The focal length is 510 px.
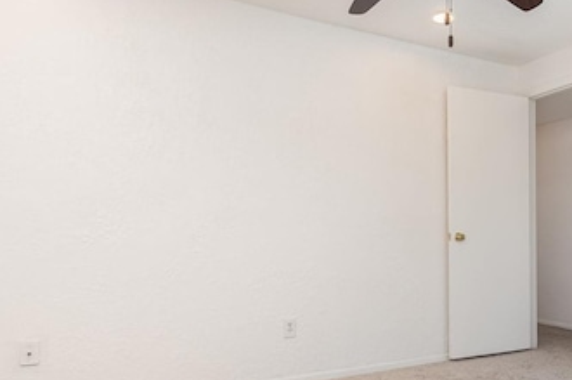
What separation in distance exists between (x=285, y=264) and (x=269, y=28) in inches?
58.5

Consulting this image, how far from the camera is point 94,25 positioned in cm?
303

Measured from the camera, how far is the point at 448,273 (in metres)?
3.68

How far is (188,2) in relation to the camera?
3.21 meters

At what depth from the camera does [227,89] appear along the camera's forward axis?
10.7ft

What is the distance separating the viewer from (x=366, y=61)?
3605 mm

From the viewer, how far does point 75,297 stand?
2883 millimetres

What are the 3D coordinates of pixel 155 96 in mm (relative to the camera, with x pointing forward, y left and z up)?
(3111, 695, 514)

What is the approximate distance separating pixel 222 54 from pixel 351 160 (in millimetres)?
1036

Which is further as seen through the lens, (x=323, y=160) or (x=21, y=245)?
(x=323, y=160)

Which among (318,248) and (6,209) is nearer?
(6,209)

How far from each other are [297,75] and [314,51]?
0.70ft

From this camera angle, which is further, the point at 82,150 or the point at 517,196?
the point at 517,196

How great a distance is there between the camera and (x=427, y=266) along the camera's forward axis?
365cm

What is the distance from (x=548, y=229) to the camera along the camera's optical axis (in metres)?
5.15

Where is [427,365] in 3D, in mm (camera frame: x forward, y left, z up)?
(3505, -1016, -1259)

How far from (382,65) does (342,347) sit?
1986mm

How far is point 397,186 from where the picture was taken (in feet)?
11.9

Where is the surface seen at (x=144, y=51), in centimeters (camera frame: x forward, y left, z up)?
(311, 74, 76)

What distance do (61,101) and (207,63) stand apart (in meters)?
0.79

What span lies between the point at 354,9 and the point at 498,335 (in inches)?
107
